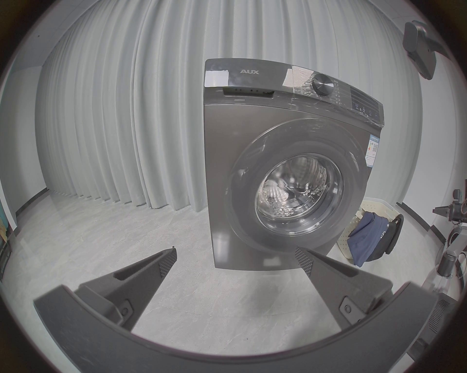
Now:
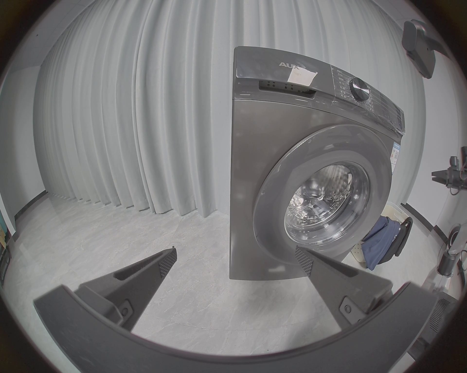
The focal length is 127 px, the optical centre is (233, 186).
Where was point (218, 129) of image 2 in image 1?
hidden
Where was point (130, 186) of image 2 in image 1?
[128, 182]
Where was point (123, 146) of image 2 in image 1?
[122, 145]
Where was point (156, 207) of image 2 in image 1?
[152, 202]
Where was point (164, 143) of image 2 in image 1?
[159, 142]
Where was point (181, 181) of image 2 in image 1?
[175, 177]
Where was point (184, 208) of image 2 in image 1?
[178, 203]
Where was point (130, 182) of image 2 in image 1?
[129, 178]
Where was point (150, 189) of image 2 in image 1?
[146, 185]
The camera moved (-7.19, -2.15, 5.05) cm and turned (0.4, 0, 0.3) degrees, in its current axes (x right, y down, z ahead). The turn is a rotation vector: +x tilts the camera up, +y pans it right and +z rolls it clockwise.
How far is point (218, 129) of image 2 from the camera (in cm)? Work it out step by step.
Same point in image 1: hidden, so can't triangulate
Depth ≈ 72.5 cm
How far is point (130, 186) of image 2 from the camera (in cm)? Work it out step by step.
Same point in image 1: (128, 182)
Lens distortion: too large to triangulate
Depth ≈ 84.3 cm
